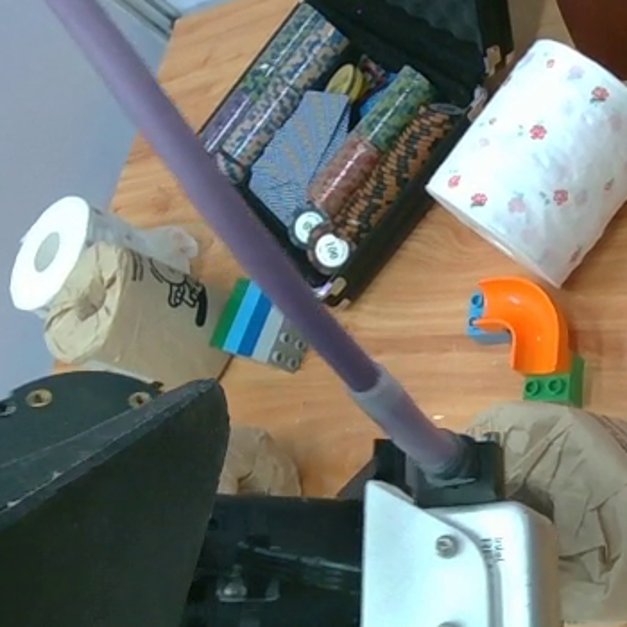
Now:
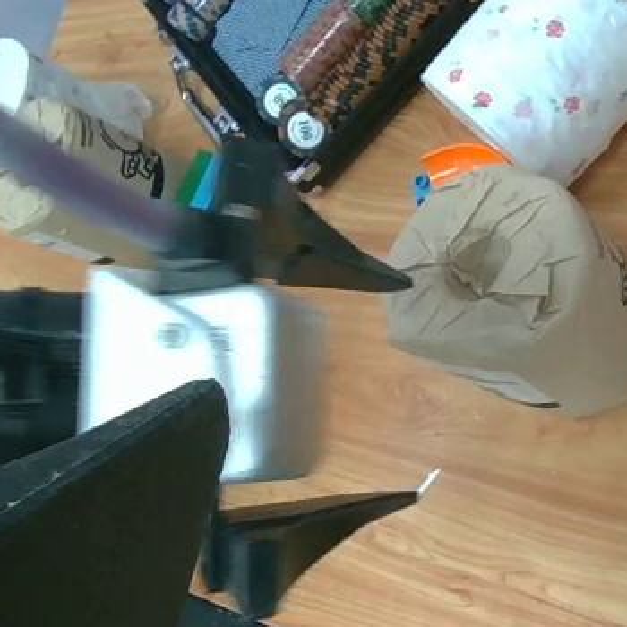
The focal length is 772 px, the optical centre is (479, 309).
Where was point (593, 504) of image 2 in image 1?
hidden
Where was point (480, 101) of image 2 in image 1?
[477, 201]
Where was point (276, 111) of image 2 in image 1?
[305, 237]
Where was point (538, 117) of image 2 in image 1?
[530, 210]
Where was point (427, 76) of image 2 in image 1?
[430, 186]
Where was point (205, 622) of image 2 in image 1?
out of view
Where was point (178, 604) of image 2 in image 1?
on the gripper
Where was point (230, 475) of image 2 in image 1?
moved
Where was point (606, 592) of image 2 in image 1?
out of view
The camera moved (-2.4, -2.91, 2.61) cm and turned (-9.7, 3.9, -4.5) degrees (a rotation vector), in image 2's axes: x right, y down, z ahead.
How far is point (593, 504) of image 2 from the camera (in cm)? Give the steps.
Same point in image 1: hidden, so can't triangulate
Depth by eye ≈ 42.5 cm
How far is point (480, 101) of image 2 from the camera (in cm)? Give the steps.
Same point in image 1: (477, 201)
Lens distortion: small
Corrected for the turn = (477, 201) rotated by (9.7, -3.9, 4.5) degrees = (437, 61)
Shift in x = 437 - 480 = -43 px
Pixels from centre = 437 - 479 = -42 px
Depth = (focal length * move right - pixels from centre * move ahead) / shift = (772 * (-2.4) - (-42) * 2.61) / (-43) = (-1852.8 - (-109.62)) / (-43) = -1743.18 / (-43) = 40.5 cm
